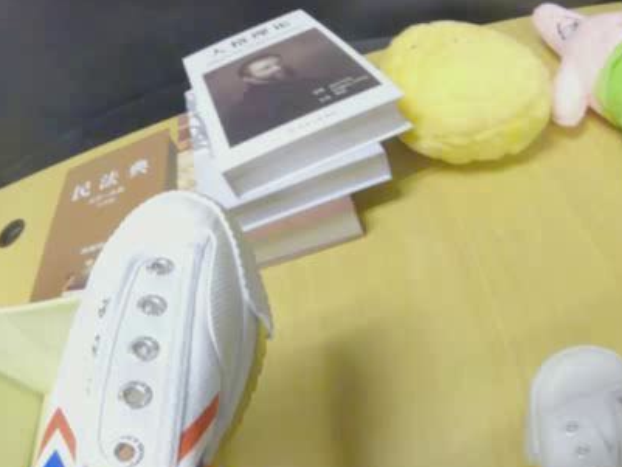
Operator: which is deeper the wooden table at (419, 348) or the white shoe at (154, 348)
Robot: the wooden table
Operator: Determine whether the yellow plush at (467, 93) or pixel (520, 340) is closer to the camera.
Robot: pixel (520, 340)
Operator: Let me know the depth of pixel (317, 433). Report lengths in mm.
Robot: roughly 351 mm
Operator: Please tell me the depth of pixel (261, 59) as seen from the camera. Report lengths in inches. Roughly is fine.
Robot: roughly 21 in
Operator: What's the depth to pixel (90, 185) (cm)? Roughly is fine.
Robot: roughly 60 cm
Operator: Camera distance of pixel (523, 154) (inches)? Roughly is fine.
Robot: roughly 19 in
